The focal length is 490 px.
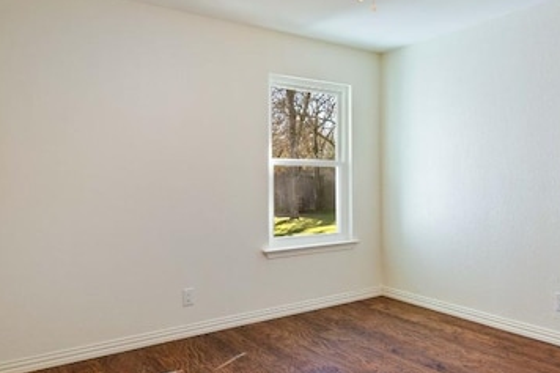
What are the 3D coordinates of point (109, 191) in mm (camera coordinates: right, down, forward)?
(-1072, 32, 3350)

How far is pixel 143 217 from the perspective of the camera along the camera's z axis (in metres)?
3.46

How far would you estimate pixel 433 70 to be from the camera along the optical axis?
400cm

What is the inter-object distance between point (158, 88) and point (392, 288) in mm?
2669

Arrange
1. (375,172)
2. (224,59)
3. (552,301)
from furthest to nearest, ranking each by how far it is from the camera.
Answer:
(375,172) → (224,59) → (552,301)

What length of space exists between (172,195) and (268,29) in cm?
150

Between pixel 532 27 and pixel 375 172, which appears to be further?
pixel 375 172

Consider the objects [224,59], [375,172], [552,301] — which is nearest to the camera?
[552,301]

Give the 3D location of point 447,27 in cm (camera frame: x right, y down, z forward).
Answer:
(132, -125, 370)

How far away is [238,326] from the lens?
3796mm

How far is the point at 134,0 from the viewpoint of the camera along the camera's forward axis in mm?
3396

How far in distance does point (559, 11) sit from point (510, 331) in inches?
88.5

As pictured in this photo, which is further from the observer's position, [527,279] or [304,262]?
[304,262]

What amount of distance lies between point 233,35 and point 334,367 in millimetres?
2488

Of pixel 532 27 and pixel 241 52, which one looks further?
pixel 241 52

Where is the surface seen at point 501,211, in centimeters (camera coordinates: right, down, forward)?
(165, 19, 344)

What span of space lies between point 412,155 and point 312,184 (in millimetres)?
933

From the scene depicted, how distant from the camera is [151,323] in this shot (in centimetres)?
351

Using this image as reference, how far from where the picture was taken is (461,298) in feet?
12.4

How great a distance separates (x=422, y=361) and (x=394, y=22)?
7.96ft

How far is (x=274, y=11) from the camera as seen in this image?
11.5 ft

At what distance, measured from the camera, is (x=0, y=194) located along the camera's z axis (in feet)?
10.0

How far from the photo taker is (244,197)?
3866mm
